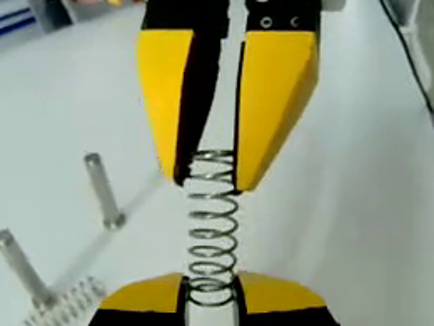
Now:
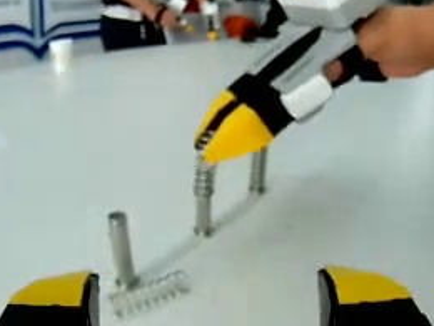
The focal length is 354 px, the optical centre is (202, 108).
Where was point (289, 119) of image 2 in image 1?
moved
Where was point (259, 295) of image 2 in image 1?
hidden
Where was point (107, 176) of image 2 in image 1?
[14, 182]
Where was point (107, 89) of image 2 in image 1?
[12, 86]
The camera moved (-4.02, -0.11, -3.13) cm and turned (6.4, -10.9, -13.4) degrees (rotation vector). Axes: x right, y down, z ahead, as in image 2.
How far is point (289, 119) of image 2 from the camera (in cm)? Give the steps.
Match in image 1: it moved, so can't triangulate
Depth ≈ 23.2 cm
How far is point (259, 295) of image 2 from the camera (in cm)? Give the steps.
Match in image 1: hidden, so can't triangulate
Depth ≈ 20.9 cm
